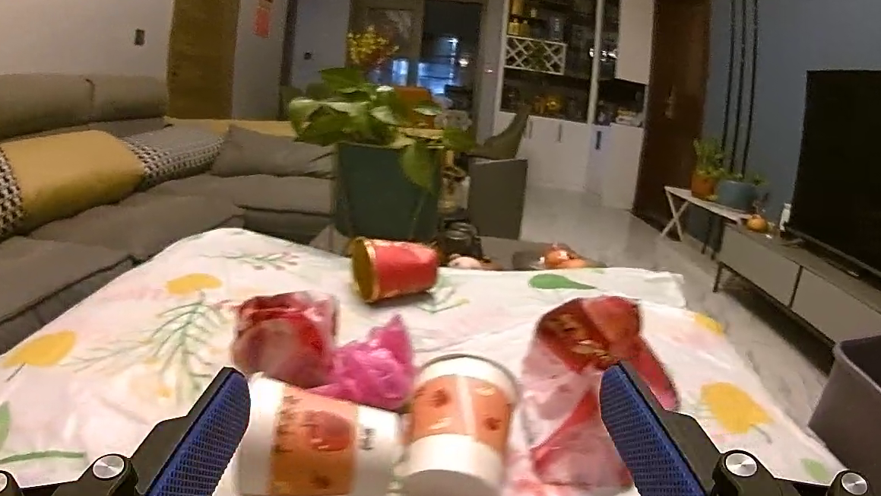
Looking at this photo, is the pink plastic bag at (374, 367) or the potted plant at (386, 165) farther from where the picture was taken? My answer is the potted plant.
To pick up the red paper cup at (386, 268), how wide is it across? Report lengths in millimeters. About 60 millimeters, judging by the image.
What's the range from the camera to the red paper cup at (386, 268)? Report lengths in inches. Roughly 19 inches from the viewpoint.
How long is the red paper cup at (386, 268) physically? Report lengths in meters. I'd say 0.10 meters.
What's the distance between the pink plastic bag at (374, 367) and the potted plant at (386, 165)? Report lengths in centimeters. Roughly 42 centimeters in a straight line.
